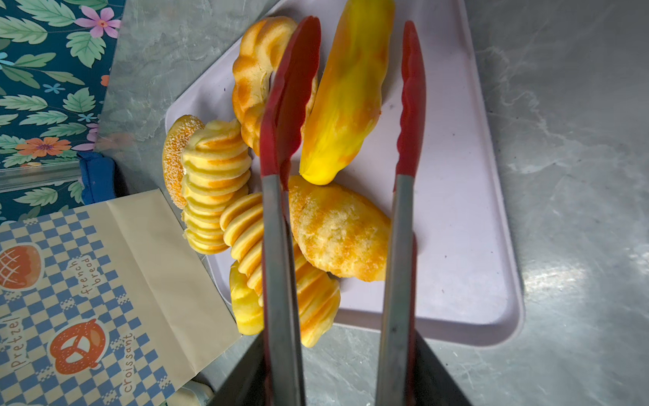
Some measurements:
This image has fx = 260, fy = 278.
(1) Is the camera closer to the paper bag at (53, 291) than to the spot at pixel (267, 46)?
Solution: No
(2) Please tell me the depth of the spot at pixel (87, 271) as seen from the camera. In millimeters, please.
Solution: 352 mm
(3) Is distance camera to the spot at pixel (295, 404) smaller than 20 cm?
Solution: Yes
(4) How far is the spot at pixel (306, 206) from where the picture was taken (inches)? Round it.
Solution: 8 in
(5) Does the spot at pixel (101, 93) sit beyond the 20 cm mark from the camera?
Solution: Yes
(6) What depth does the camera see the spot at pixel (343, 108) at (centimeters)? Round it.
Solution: 15 cm
